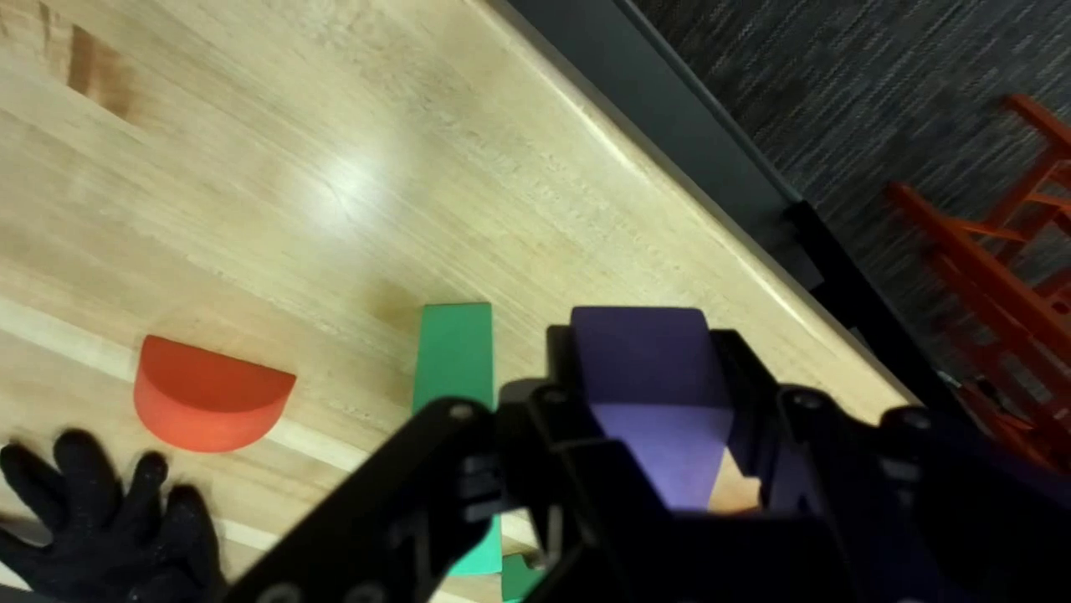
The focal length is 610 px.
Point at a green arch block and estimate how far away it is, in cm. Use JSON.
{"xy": [455, 356], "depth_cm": 29.8}
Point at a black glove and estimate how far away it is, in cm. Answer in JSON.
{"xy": [110, 518], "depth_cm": 40.7}
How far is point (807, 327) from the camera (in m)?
0.355
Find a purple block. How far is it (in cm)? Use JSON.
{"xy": [661, 444], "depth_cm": 15.1}
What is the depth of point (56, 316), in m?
0.318
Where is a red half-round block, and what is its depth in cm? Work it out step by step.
Pixel: (212, 403)
Opposite edges: (193, 451), (221, 354)
Span in pixels = √((221 − 193)² + (451 − 354)²) = 101 px
Physical span ≈ 5.3 cm
Distance = focal length × physical span ÷ span in pixels = 610 × 5.3 ÷ 101 = 32.0 cm
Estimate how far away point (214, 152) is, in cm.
26.5
